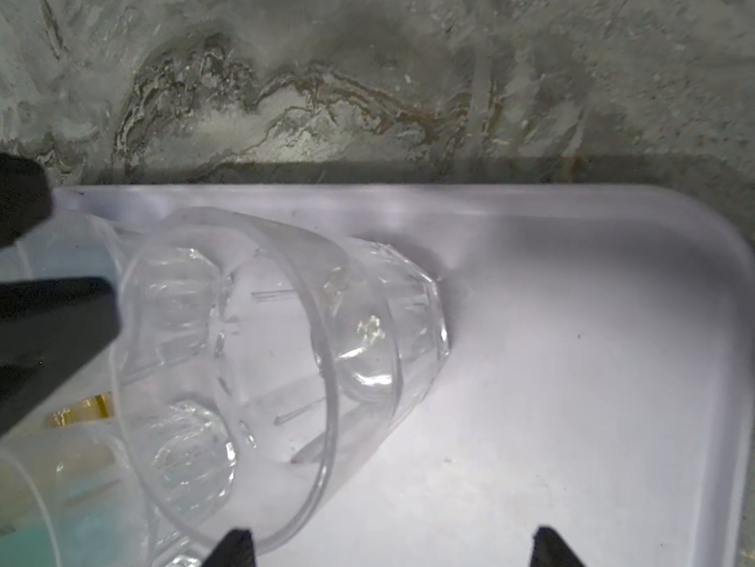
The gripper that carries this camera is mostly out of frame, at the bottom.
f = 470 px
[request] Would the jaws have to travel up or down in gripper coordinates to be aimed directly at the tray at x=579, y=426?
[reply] down
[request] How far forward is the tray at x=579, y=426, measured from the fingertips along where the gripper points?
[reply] 64 millimeters
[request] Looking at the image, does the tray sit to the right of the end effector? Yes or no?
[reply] yes
